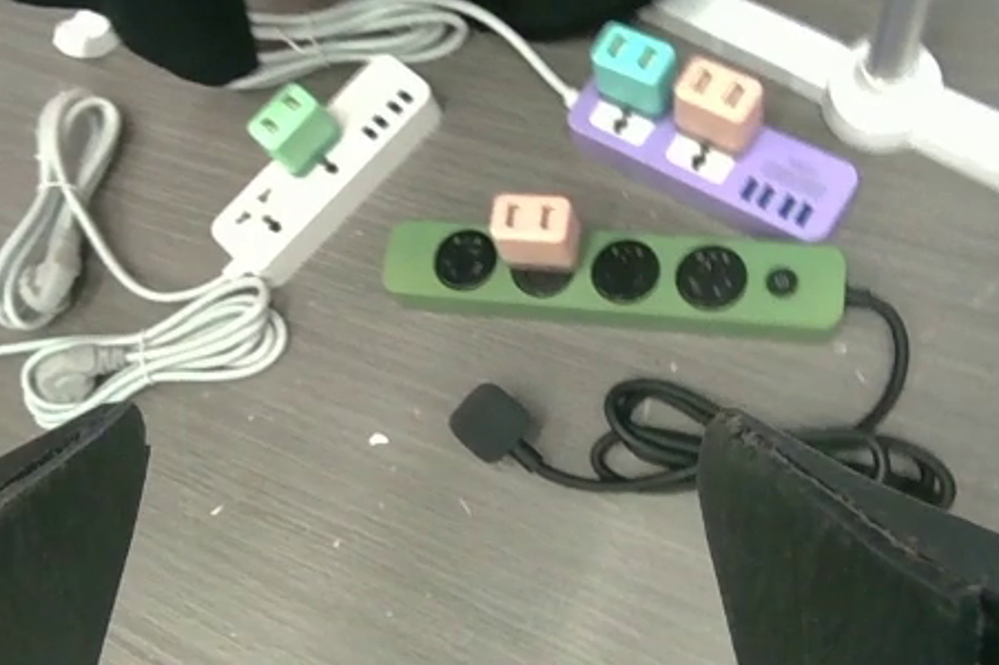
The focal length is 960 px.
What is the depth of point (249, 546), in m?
0.553
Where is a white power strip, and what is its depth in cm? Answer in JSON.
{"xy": [284, 211], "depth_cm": 58.0}
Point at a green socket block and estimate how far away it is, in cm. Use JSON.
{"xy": [736, 287], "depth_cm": 49.4}
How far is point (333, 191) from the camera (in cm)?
57.6
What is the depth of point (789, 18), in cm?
55.9
